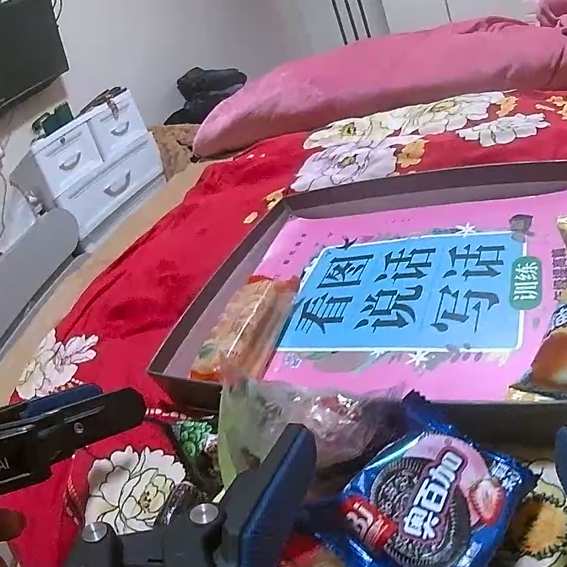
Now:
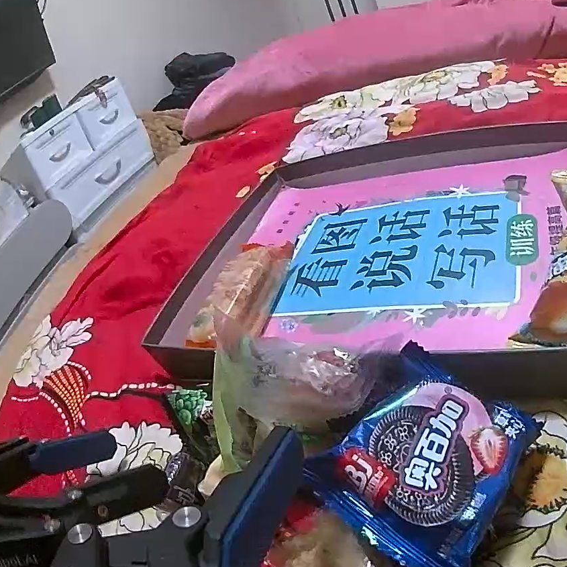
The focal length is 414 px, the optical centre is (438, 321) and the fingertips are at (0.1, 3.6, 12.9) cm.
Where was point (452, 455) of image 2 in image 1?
[450, 505]
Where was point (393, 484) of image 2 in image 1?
[392, 532]
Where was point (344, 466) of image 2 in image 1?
[346, 513]
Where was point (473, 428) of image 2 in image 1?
[471, 480]
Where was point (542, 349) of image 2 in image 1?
[541, 400]
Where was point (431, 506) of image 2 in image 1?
[428, 554]
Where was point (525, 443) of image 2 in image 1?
[521, 493]
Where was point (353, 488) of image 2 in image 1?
[353, 534]
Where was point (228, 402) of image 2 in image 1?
[232, 439]
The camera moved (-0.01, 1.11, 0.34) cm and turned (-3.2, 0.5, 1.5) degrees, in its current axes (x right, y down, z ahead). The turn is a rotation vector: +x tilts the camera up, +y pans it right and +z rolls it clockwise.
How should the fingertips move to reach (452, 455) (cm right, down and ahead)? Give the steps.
Same point in image 1: (450, 505)
Lens distortion: too large to triangulate
Estimated depth ≈ 13.0 cm
Right of the camera ≈ 0.5 cm
Down from the camera ≈ 4.4 cm
Offset = (right, down, depth) - fingertips = (0.5, 4.4, 13.0) - (0.1, 3.6, 12.9) = (0.4, 0.8, 0.1) cm
Would closing now pinch that exact spot? yes
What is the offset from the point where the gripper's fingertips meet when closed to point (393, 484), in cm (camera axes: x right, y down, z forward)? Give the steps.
Same point in image 1: (392, 532)
Lens distortion: too large to triangulate
Estimated depth ≈ 12.0 cm
Right of the camera ≈ -1.4 cm
Down from the camera ≈ 5.0 cm
Offset = (right, down, depth) - fingertips = (-1.4, 5.0, 12.0) - (0.1, 3.6, 12.9) = (-1.5, 1.4, -0.9) cm
Would closing now pinch that exact spot? maybe
